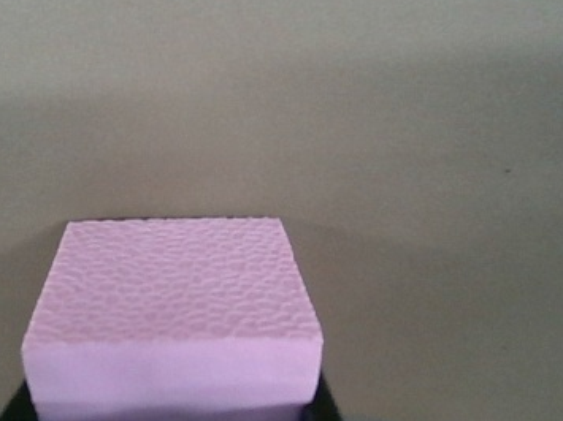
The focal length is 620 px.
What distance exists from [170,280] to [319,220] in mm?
57

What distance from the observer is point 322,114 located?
166 mm

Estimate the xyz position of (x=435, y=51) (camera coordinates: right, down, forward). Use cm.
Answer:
(4.0, -4.2, 16.5)

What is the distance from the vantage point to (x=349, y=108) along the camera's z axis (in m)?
0.167

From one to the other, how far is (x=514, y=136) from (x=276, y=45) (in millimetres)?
71

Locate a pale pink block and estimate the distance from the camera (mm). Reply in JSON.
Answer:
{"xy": [170, 366], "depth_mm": 115}

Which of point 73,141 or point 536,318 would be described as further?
point 536,318

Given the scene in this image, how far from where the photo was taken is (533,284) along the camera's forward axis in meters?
0.192

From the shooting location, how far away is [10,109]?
155 mm

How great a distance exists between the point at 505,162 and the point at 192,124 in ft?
0.288

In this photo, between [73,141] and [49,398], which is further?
[73,141]

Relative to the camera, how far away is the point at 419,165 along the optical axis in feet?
0.573

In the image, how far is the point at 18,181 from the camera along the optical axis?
16.2 centimetres

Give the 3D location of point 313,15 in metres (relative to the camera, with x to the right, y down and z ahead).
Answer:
(0.008, -0.051, 0.157)

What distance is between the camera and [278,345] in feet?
0.387

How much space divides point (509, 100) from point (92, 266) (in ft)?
0.388

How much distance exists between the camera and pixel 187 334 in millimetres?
116

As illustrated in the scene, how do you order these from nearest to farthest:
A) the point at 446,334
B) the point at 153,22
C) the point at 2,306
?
the point at 153,22 → the point at 2,306 → the point at 446,334
